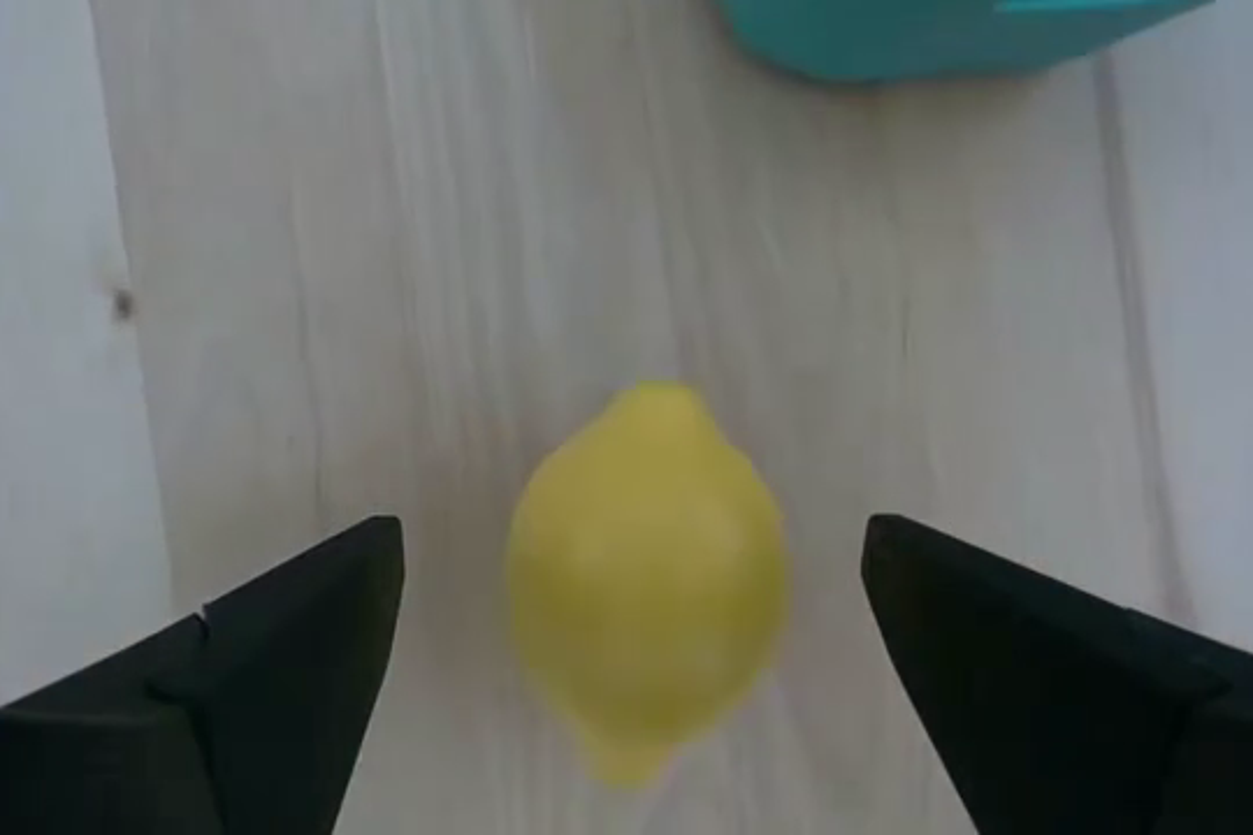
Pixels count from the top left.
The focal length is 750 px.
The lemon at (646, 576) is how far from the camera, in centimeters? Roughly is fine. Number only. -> 10
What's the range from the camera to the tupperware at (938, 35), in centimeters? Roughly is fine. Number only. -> 12
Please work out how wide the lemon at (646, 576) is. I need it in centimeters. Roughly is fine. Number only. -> 4
